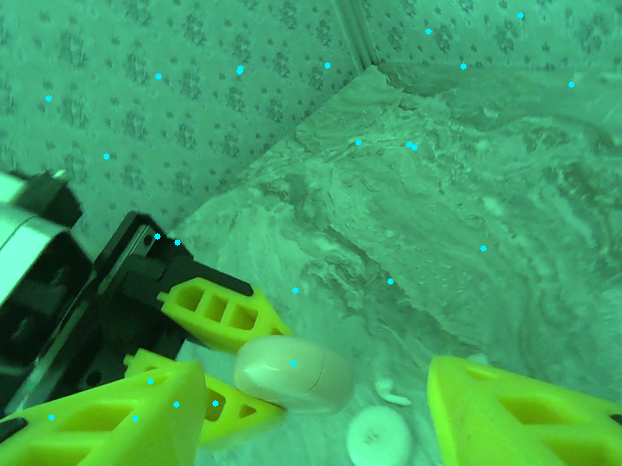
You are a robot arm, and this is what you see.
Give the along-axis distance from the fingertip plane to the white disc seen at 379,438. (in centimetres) 11.8
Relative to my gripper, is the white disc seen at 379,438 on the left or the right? right
